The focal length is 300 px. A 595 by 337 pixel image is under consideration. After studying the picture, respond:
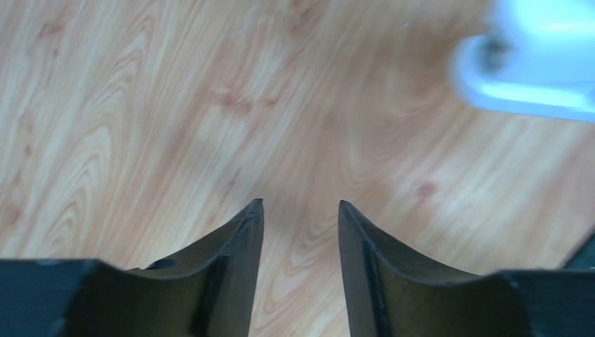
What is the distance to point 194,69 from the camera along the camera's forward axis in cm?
25.3

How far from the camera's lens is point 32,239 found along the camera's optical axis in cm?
29.9

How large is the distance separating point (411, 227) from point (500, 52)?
0.172 meters

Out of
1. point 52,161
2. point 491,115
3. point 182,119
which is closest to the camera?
point 491,115

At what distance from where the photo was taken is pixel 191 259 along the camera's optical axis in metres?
0.078

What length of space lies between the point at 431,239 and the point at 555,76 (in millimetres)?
171

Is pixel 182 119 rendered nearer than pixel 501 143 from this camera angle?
No

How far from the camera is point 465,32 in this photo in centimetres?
21.9

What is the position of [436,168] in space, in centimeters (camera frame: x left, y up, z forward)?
(-10.3, 0.2, 23.4)

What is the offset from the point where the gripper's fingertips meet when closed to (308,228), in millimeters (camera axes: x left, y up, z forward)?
(-6, -30, 106)

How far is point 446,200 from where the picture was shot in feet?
0.773

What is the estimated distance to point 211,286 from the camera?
0.067 metres

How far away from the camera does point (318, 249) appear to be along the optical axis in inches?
10.09

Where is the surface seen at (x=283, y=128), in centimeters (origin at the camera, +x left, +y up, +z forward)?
(1.6, 3.5, 24.8)

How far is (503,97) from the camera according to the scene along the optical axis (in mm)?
102

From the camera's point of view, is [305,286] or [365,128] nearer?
[365,128]

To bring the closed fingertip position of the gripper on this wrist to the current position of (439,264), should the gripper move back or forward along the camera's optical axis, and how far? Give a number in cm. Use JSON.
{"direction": "back", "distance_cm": 7.3}

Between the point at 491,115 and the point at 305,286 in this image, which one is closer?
the point at 491,115

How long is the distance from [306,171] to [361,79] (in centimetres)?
8.4

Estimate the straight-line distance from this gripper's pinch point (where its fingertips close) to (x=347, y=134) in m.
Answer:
0.109

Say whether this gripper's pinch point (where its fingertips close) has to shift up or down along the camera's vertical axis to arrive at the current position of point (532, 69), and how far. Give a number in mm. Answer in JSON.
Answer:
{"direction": "up", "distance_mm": 49}

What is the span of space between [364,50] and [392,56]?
22mm

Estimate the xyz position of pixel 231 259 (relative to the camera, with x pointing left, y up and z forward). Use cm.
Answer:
(2.0, -2.4, 8.4)

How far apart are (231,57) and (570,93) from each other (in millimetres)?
219

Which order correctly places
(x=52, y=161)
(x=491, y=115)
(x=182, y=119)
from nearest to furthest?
(x=491, y=115) → (x=182, y=119) → (x=52, y=161)

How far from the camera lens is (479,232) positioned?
0.770 feet

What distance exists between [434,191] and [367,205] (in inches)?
2.09
